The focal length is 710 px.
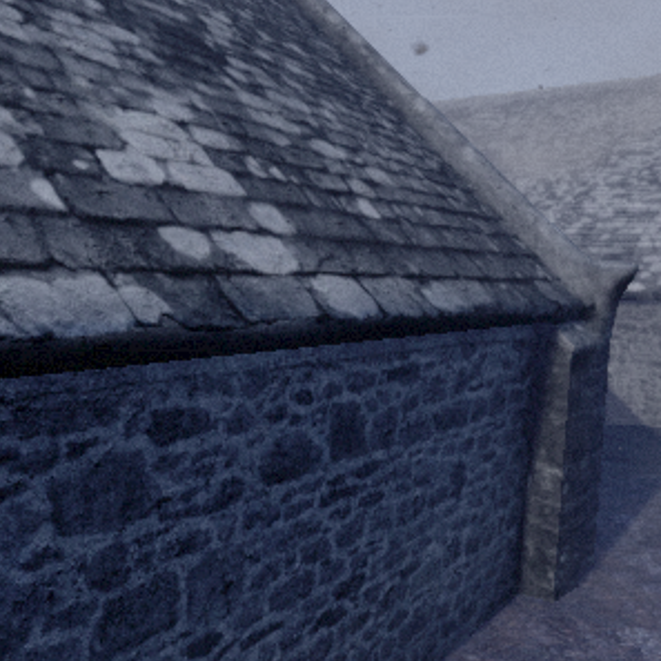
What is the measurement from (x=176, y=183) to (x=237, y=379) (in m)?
1.17

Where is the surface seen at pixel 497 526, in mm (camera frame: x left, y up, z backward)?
(-1523, -1791, -6468)

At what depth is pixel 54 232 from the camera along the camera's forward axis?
9.90ft

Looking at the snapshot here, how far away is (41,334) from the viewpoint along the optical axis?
99.5 inches

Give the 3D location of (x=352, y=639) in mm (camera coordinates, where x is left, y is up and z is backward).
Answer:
(-147, -2053, -4689)

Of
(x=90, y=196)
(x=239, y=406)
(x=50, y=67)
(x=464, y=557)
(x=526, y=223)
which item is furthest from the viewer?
(x=526, y=223)

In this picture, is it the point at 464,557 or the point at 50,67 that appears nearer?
the point at 50,67

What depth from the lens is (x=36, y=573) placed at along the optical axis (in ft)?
9.21

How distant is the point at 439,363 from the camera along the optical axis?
5.32 m

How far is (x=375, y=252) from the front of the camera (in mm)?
4977

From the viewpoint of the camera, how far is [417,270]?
17.1 feet

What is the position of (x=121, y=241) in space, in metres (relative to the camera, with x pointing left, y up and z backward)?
(0.95, 0.40, -3.26)

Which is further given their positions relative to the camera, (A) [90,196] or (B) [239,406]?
(B) [239,406]

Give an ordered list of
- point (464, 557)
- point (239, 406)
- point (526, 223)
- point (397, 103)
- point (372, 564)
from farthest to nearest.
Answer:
point (397, 103) → point (526, 223) → point (464, 557) → point (372, 564) → point (239, 406)

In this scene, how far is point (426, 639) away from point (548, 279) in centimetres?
368

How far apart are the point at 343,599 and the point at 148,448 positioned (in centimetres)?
204

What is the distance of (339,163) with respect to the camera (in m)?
5.82

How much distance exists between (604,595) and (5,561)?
6.18 m

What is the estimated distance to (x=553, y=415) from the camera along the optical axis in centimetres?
679

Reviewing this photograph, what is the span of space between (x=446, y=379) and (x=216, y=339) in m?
2.62

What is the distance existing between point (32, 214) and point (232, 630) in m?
2.32

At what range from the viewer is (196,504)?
11.4ft
